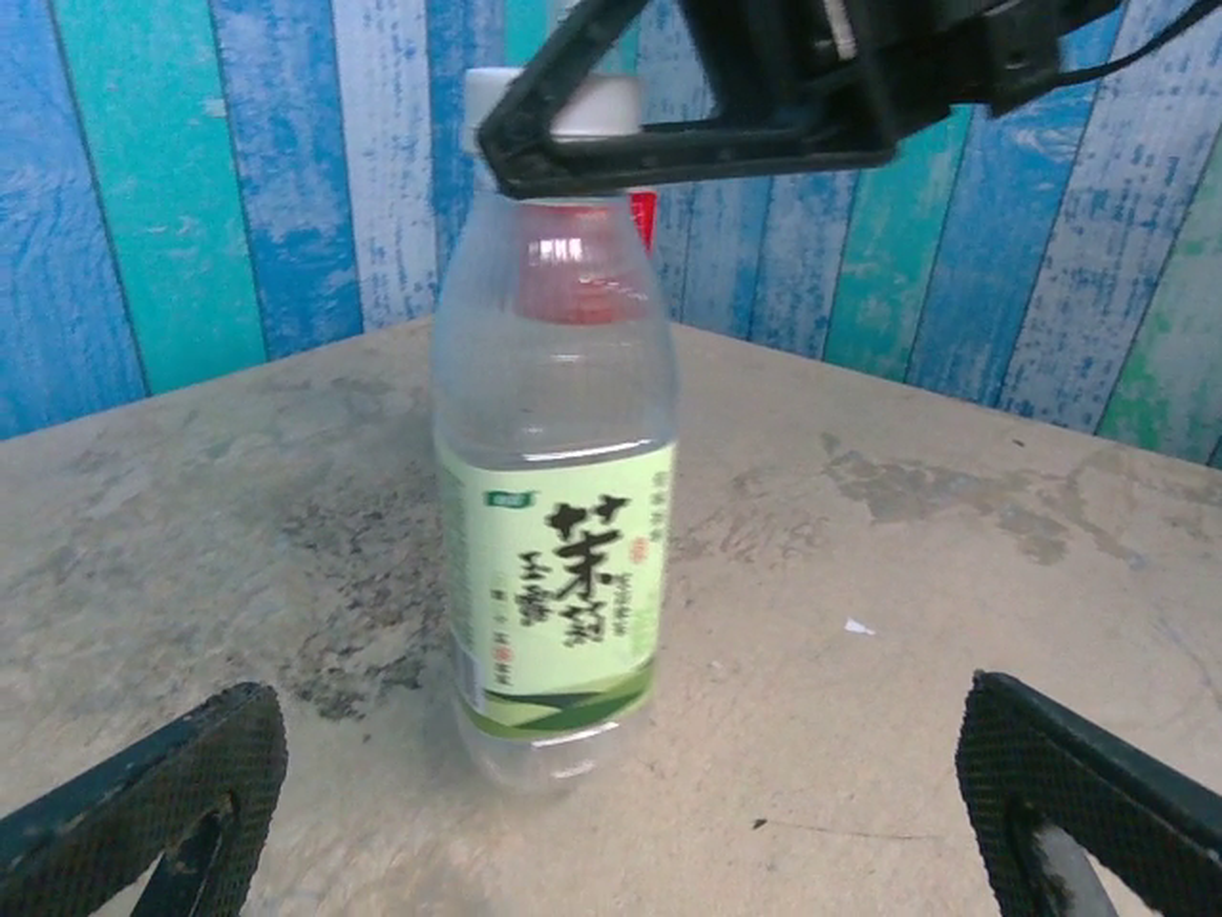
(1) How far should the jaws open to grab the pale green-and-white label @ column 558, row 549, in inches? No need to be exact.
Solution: 2 in
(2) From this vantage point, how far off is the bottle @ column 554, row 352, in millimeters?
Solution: 173 mm
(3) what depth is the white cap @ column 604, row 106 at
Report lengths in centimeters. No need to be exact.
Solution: 15 cm
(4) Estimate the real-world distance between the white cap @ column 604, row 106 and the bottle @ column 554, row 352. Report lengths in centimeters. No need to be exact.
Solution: 5 cm
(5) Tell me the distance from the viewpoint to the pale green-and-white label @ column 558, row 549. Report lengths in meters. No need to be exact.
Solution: 0.19 m
